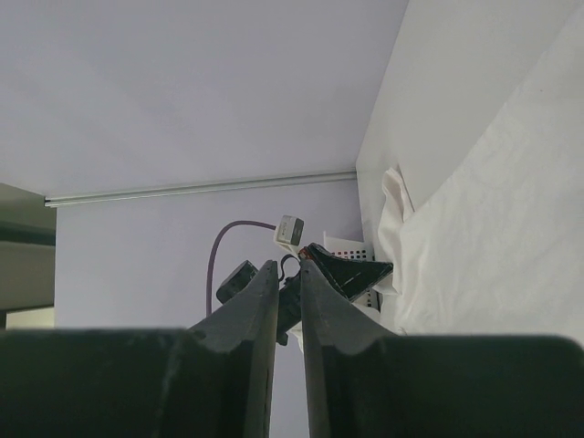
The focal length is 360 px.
How much further from the camera does the basket at (351, 248) appear to be than the t-shirt at (493, 237)?
Options: 216.5 centimeters | 53.3 centimeters | 107.4 centimeters
-> 53.3 centimeters
How much further from the camera does the spot at pixel (372, 105) appear to be than the spot at pixel (505, 329)?
Options: 40.1 centimeters | 23.6 centimeters
-> 40.1 centimeters
How much further from the camera does the spot at pixel (298, 394) appear to be than the spot at pixel (125, 78)?
Options: 46.2 centimeters | 98.0 centimeters
-> 46.2 centimeters
How much further from the camera does the spot at pixel (38, 238) appear to be than the spot at pixel (431, 232)?
Options: 308.8 centimeters | 125.7 centimeters | 197.0 centimeters
-> 197.0 centimeters
Quick check: how far is the spot at pixel (431, 232) from the basket at (351, 248)?
Options: 62.5 centimeters | 96.9 centimeters | 40.3 centimeters
-> 40.3 centimeters
Determine whether the spot at pixel (120, 287) is positioned at a distance of less than 70 centimeters from the camera.
Options: No | Yes
-> No
Compute the norm of the vector from the spot at pixel (125, 78) to the t-shirt at (493, 237).
Options: 192.3 centimeters | 50.6 centimeters | 98.6 centimeters
-> 50.6 centimeters
